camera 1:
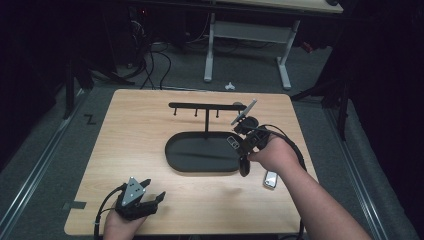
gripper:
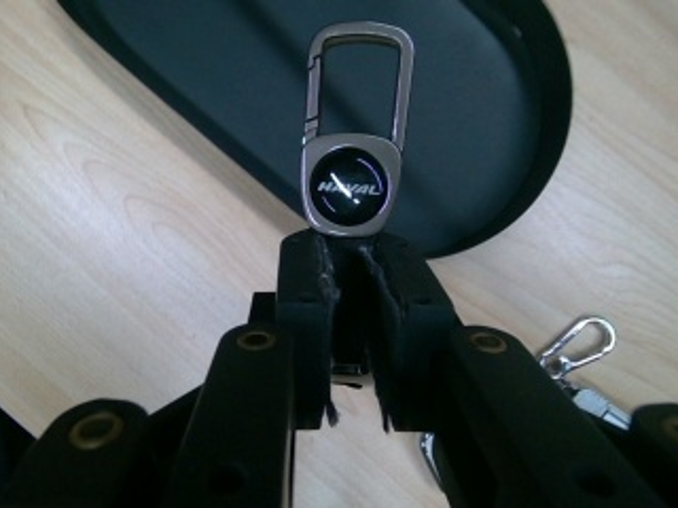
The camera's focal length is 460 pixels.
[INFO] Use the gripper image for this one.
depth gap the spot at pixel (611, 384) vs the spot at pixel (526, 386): 203 mm
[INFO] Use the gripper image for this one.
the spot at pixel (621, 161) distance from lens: 262 mm
